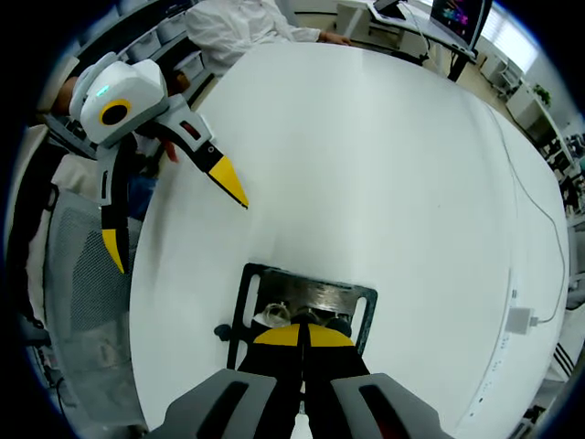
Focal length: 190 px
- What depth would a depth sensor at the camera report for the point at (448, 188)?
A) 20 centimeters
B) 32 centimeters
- A
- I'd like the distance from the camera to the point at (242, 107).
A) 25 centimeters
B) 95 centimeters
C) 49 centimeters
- A
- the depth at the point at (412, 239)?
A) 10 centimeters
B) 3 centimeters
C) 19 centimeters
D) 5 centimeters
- C
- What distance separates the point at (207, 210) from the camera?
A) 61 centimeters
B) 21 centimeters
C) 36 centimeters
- B
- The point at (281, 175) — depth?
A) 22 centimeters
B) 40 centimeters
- A
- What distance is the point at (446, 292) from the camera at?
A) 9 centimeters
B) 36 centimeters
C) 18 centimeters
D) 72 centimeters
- C
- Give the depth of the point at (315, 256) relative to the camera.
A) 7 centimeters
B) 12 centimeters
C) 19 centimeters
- C
